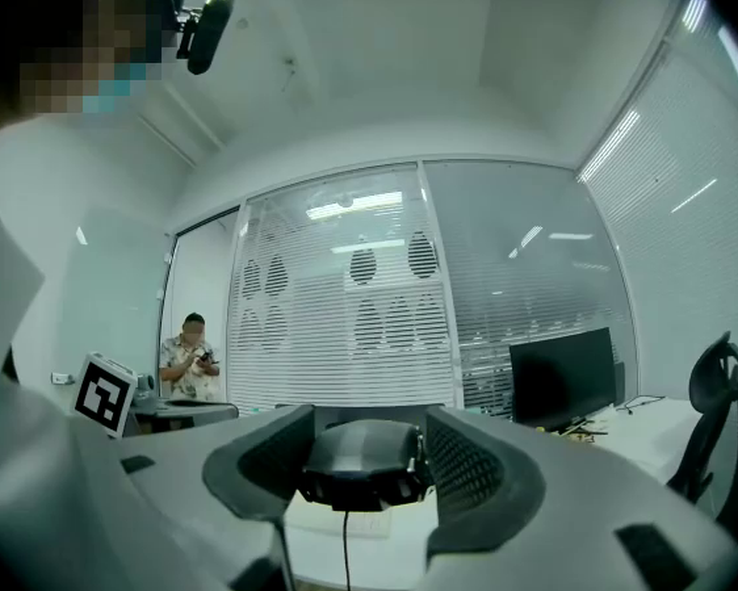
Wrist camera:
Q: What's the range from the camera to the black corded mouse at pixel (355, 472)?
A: 6.8 cm
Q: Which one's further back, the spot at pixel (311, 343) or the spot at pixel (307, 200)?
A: the spot at pixel (307, 200)
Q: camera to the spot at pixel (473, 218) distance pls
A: 95.5 cm
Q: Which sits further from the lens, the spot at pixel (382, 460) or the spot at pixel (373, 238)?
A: the spot at pixel (373, 238)
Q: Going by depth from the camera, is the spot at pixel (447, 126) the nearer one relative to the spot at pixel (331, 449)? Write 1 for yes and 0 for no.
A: 0
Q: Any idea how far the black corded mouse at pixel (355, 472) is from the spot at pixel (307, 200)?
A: 134.9 cm
